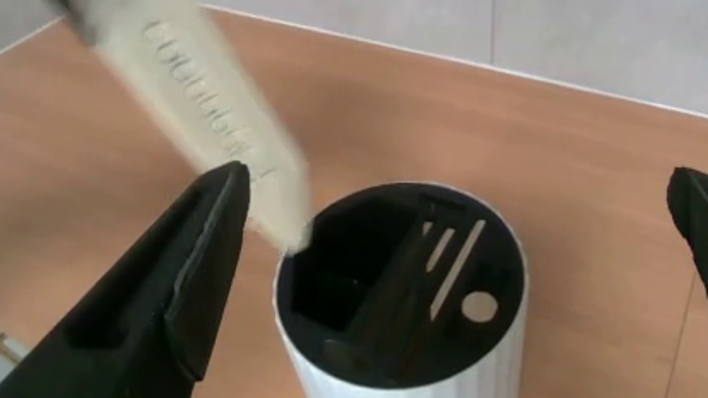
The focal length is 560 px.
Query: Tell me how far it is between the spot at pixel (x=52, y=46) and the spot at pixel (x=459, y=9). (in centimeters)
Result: ~72.7 cm
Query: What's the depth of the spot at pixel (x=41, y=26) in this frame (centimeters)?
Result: ~101.8 cm
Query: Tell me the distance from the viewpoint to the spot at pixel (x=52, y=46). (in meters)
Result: ~1.024 m
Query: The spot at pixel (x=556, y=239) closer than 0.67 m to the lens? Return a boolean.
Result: True
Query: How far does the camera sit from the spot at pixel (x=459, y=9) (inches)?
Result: ~27.4 in
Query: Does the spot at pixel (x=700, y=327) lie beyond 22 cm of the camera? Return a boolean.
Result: True
